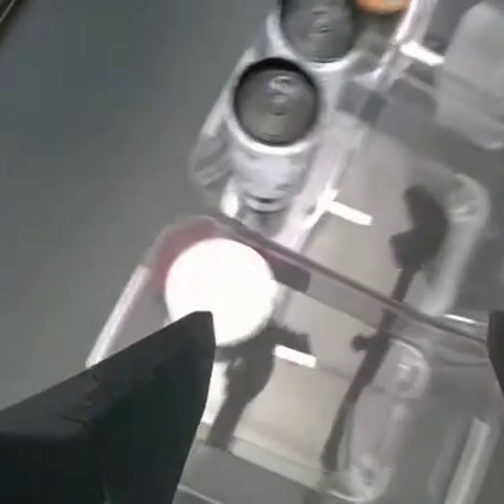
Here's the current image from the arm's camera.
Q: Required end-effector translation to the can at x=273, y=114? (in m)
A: Left 0.033 m, up 0.044 m, forward 0.171 m.
